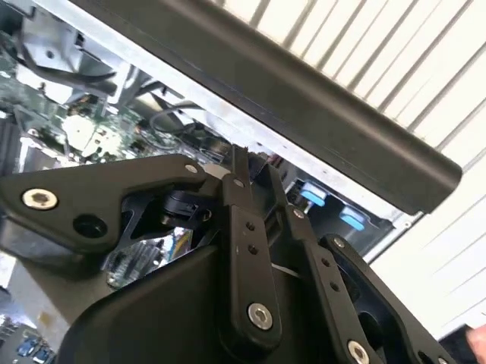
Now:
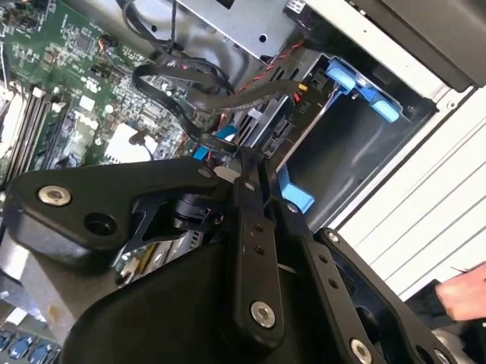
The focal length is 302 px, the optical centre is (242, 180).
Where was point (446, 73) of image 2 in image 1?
[395, 201]
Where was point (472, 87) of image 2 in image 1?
[421, 212]
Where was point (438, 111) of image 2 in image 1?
[395, 228]
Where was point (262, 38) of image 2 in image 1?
[258, 143]
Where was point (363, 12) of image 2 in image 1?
[319, 158]
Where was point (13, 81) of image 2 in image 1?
[72, 153]
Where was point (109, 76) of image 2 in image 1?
[144, 150]
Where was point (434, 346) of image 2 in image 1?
on the gripper
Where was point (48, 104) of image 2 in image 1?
hidden
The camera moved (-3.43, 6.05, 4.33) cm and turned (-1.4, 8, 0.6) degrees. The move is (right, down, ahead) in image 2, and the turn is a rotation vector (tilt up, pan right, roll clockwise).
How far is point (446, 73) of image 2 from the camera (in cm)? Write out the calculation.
In image 1: (395, 201)
Lens distortion: small
Corrected for the turn = (395, 201) rotated by (1.4, -8, -0.6) degrees = (345, 191)
Disparity in y = 191 - 73 = 118 px
Pixels from centre = 191 - 180 = 11 px
Depth = (focal length * move down - pixels from centre * move ahead) / disparity = (302 * 6.05 - 11 * 4.33) / 118 = (1827.1 - 47.63) / 118 = 1779.47 / 118 = 15.1 cm
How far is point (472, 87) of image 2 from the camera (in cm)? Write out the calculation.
In image 1: (421, 212)
Lens distortion: small
Corrected for the turn = (421, 212) rotated by (1.4, -8, -0.6) degrees = (368, 201)
Disparity in y = 201 - 87 = 114 px
Pixels from centre = 201 - 180 = 21 px
Depth = (focal length * move down - pixels from centre * move ahead) / disparity = (302 * 6.05 - 21 * 4.33) / 114 = (1827.1 - 90.93) / 114 = 1736.17 / 114 = 15.2 cm
